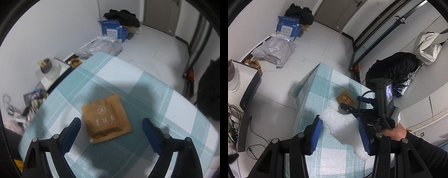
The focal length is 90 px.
How far back from the lens is the surface at (x=316, y=158)? No need to be exact. Reply in plain English.
Answer: Relative to the camera, the surface at (x=316, y=158) sits at a depth of 16 centimeters.
What's the z-distance of the sachet at (x=346, y=99) from the camera? No need to be exact. Reply in plain English.
Answer: The sachet at (x=346, y=99) appears at a camera distance of 31 centimeters.
The sachet at (x=346, y=99) from the surface at (x=304, y=21), distance? No need to be exact. Reply in plain English.
Answer: The sachet at (x=346, y=99) and the surface at (x=304, y=21) are 106 centimeters apart.
